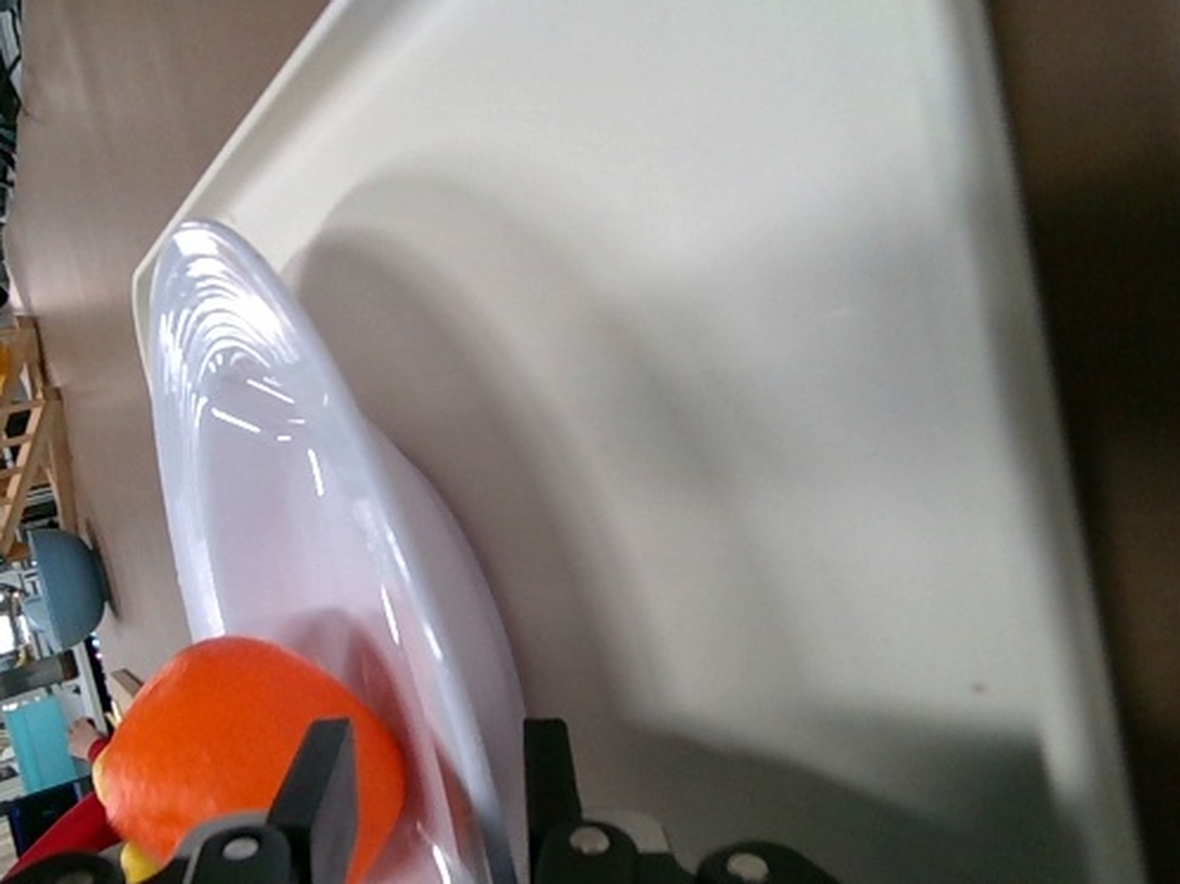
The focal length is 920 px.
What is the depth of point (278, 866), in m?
0.113
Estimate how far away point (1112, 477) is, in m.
0.086
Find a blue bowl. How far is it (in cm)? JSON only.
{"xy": [72, 577], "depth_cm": 93.7}
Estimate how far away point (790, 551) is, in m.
0.118
